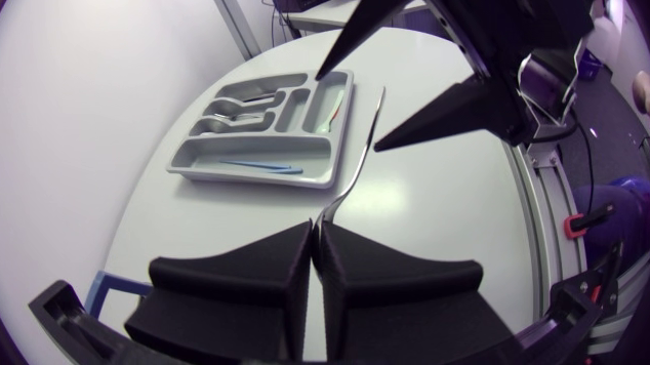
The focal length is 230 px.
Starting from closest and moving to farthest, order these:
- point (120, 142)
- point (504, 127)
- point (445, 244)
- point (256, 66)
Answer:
point (504, 127) < point (445, 244) < point (120, 142) < point (256, 66)

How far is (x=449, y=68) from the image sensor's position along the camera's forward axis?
42.6 centimetres

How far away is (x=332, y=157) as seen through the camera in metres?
0.33

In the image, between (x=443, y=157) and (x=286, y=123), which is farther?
(x=286, y=123)

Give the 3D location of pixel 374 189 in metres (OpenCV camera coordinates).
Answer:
(0.070, 0.010, 0.324)

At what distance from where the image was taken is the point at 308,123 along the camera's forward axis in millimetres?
396

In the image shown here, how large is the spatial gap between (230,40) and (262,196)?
0.98 meters

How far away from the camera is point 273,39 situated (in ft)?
3.81

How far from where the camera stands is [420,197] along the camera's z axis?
0.30 metres

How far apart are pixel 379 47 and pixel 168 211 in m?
0.67

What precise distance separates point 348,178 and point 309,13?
100.2 centimetres

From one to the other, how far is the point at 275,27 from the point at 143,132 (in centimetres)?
105.1

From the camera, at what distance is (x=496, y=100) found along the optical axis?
0.10 m

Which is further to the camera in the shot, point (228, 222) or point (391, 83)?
point (391, 83)

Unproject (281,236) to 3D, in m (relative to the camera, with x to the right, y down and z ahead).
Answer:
(-0.015, 0.019, 0.081)

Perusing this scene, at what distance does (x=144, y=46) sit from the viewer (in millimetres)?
493

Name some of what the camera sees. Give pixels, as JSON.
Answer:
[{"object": "handle", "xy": [363, 158]}]

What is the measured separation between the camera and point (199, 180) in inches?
17.39
